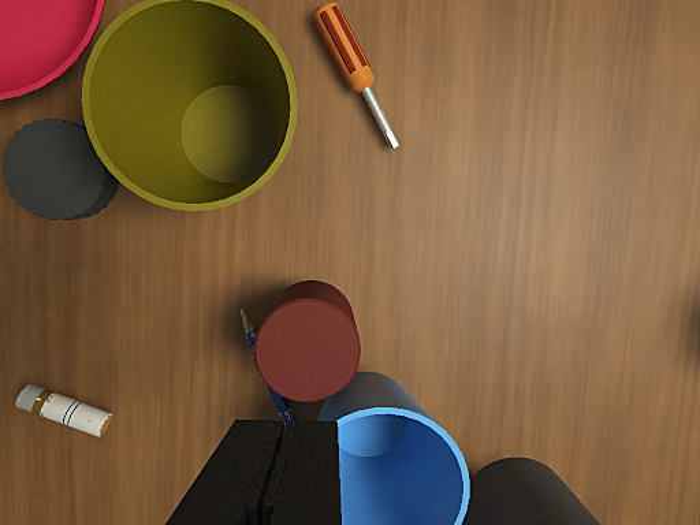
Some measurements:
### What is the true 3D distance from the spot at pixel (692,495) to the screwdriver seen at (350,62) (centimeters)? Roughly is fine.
About 35 centimetres

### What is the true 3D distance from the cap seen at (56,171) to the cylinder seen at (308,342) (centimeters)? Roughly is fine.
About 17 centimetres

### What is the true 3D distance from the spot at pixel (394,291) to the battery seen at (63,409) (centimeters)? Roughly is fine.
About 20 centimetres

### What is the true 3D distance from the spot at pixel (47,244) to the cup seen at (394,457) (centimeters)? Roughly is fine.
About 24 centimetres

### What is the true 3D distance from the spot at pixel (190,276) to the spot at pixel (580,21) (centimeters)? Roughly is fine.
About 27 centimetres

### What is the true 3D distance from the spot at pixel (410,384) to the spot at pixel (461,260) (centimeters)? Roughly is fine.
About 8 centimetres

